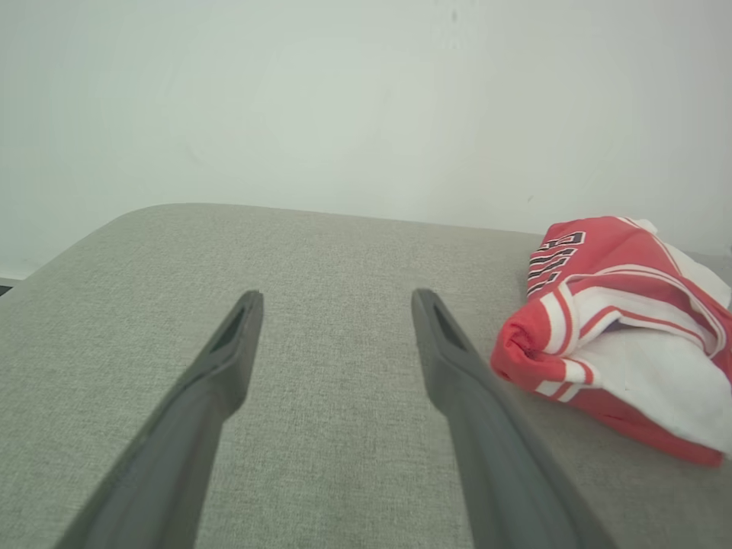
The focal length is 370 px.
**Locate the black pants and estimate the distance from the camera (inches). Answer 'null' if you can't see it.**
null

**Point to the garment, then give the depth in inches. Answer 'null' if you can't see it.**
(614,335), 9 inches

